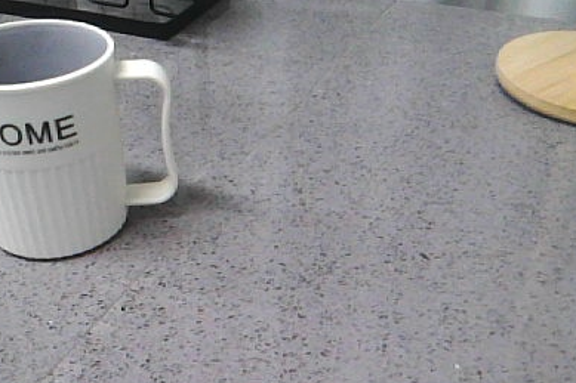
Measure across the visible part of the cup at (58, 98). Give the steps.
Real size ≈ 11.3 cm
Edges: (31, 19), (106, 239)
Size in the image = √((106 - 31)² + (239 - 19)²) = 232 px
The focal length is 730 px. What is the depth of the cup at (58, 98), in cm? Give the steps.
Depth = focal length · real size / size in the image = 730 · 11.3 / 232 = 35.6 cm
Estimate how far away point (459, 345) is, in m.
0.324
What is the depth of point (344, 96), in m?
0.518
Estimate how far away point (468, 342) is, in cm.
32.5
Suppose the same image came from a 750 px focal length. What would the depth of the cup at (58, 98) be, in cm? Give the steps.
Depth = focal length · real size / size in the image = 750 · 11.3 / 232 = 36.5 cm
